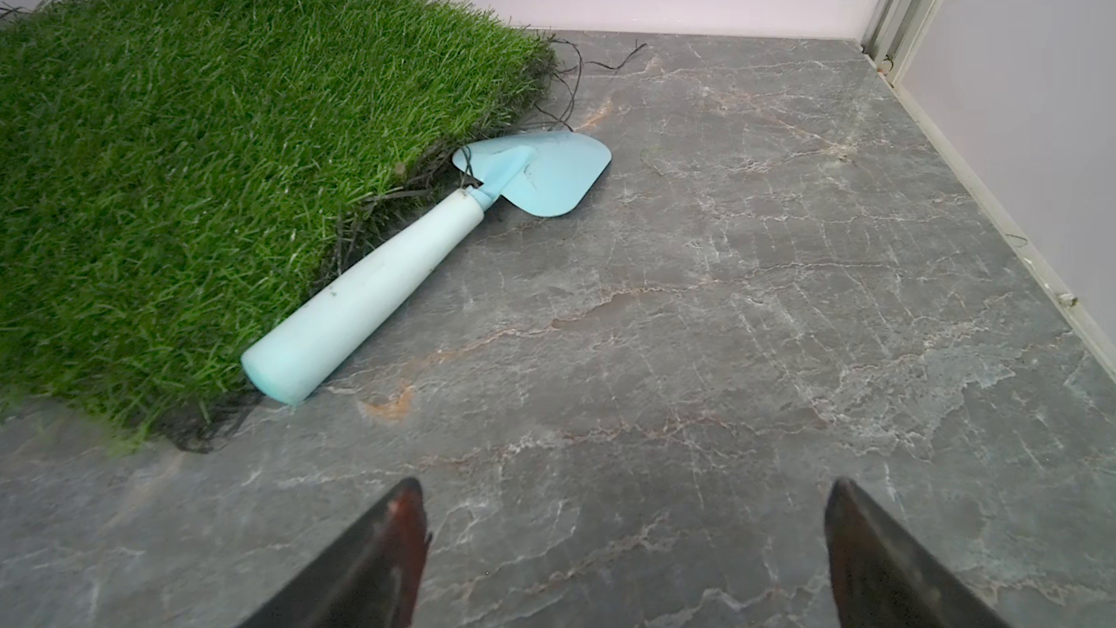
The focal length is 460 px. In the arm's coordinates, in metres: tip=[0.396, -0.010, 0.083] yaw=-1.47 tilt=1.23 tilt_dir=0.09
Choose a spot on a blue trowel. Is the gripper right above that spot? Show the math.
Blue trowel: pixel (403, 255)
Spot straight below the gripper: (613, 582)
Gap right in the picture ≈ -0.090 m
Gap up in the picture ≈ 0.102 m
Picture right, in the arm's axes = (cos(yaw), sin(yaw)) = (cos(-1.47), sin(-1.47)) = (0.101, -0.995)
Picture up, in the arm's axes = (-sin(yaw), cos(yaw)) = (0.995, 0.101)
Move = gap right × picture right + gap up × picture up = -0.090 × (0.101, -0.995) + 0.102 × (0.995, 0.101) = (0.092, 0.100) m
Target = tip + move = (0.396, -0.010) + (0.092, 0.100) = (0.488, 0.090) m
Distance to move = √(0.092² + 0.100²) = 0.136 m
Lined up (within 0.02 m)? 0.136 ≥ 0.02, so no
